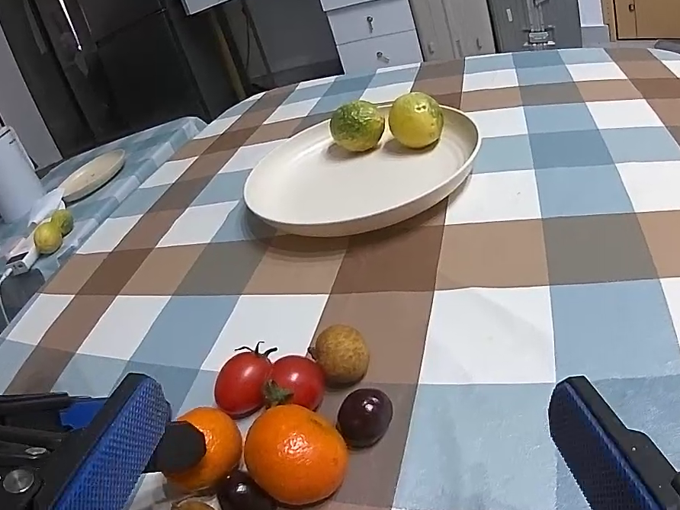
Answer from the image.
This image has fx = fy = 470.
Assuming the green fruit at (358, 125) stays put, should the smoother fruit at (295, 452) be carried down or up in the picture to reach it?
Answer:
Up.
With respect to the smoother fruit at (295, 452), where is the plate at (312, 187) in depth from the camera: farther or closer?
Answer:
Farther.
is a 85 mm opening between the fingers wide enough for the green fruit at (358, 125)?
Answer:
Yes.
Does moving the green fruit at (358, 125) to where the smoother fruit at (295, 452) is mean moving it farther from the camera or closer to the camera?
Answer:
Closer.
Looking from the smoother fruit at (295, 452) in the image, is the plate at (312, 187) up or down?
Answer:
Up.
